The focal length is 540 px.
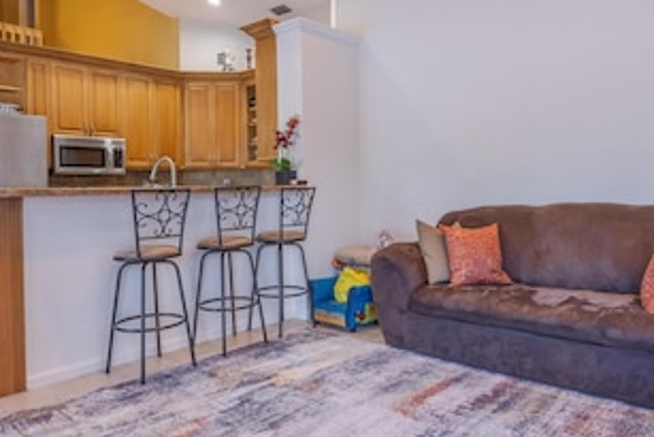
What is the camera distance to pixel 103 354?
3.30 meters

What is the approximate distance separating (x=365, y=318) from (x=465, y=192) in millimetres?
1279

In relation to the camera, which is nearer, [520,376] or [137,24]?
[520,376]

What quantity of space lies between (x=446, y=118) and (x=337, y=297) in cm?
171

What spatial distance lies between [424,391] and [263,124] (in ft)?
9.63

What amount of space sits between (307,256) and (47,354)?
201 cm

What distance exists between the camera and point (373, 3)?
483 centimetres

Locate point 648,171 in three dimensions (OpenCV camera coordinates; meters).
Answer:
(2.10, -0.32, 3.51)

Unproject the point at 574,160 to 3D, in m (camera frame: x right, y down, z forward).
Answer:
(1.75, -0.42, 3.80)

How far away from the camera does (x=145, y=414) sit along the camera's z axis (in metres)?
2.65

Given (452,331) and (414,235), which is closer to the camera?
(452,331)

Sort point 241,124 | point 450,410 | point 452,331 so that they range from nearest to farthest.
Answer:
point 450,410, point 452,331, point 241,124

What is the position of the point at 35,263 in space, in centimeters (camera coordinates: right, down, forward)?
(-161, 24, 298)

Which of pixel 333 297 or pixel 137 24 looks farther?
pixel 137 24

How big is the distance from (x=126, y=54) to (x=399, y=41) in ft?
14.0

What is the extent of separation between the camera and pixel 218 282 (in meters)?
3.92

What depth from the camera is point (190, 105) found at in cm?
707

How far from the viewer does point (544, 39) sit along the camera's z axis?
3.86 metres

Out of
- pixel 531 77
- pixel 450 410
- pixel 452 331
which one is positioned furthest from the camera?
pixel 531 77

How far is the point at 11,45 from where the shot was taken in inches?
231

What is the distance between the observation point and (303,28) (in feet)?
14.4

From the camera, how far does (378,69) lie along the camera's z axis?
483 cm

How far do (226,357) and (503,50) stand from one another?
3.00m
